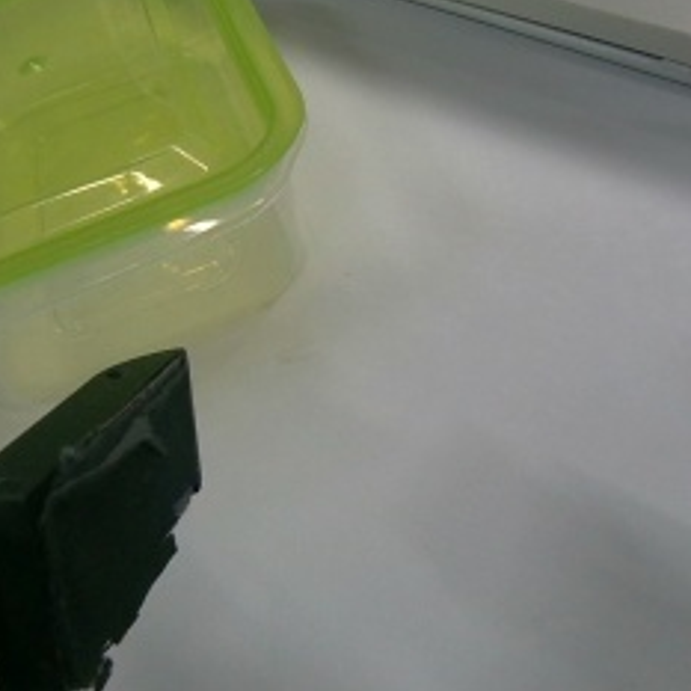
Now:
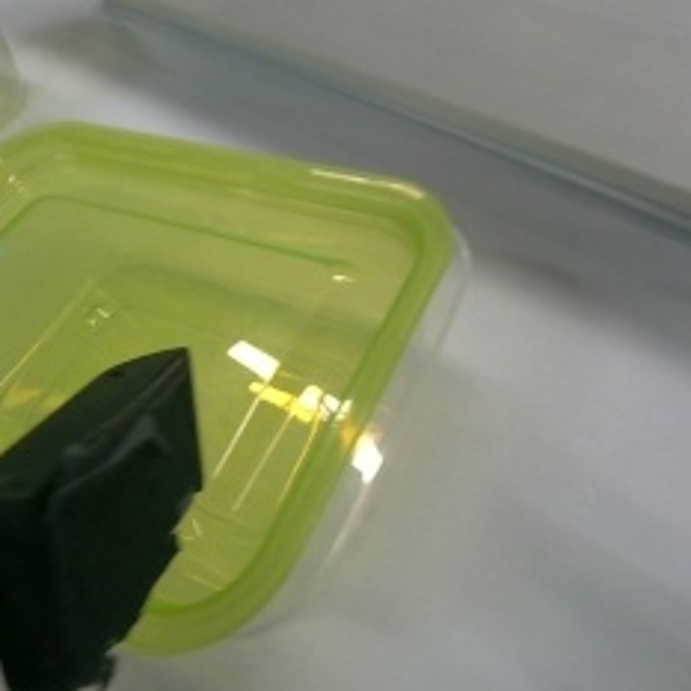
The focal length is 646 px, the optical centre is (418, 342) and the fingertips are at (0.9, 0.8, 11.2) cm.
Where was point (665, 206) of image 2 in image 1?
[635, 50]
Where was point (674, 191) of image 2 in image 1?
[645, 30]
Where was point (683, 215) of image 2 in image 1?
[653, 56]
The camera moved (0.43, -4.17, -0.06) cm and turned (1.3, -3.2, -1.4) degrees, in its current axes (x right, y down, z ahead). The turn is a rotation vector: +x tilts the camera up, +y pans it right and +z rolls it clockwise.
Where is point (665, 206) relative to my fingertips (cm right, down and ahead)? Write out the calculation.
Match in image 1: (635, 50)
Lens distortion: small
Corrected for the turn = (635, 50) rotated by (-1.3, 3.2, 1.4) degrees = (681, 67)
Shift in y = 67 - 206 = -139 px
Pixels from centre = 67 - 342 = -275 px
Depth = (focal length × move down - pixels from centre × move ahead) / shift = (646 × (-4.17) - (-275) × (-0.06)) / (-139) = (-2693.82 - 16.5) / (-139) = -2710.32 / (-139) = 19.5 cm
Right of the camera = (x - centre x) × depth / focal length = (665 - 418) × 19.5 / 646 = 7.5 cm
Down from the camera = (y - centre y) × depth / focal length = (206 - 342) × 19.5 / 646 = -4.1 cm
From the fingertips = (right, down, depth) - fingertips = (7.5, -4.1, 19.5) - (0.9, 0.8, 11.2) = (6.6, -4.9, 8.3) cm
Is that point where the fingertips would close? no
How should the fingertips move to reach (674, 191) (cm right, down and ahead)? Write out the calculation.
Match in image 1: (645, 30)
Lens distortion: small
Corrected for the turn = (645, 30) rotated by (-1.3, 3.2, 1.4) degrees = (691, 47)
Shift in y = 47 - 191 = -144 px
Pixels from centre = 47 - 342 = -295 px
Depth = (focal length × move down - pixels from centre × move ahead) / shift = (646 × (-4.17) - (-295) × (-0.06)) / (-144) = (-2693.82 - 17.7) / (-144) = -2711.52 / (-144) = 18.8 cm
Right of the camera = (x - centre x) × depth / focal length = (674 - 418) × 18.8 / 646 = 7.5 cm
Down from the camera = (y - centre y) × depth / focal length = (191 - 342) × 18.8 / 646 = -4.4 cm
From the fingertips = (right, down, depth) - fingertips = (7.5, -4.4, 18.8) - (0.9, 0.8, 11.2) = (6.6, -5.2, 7.6) cm
Is that point where the fingertips would close? no
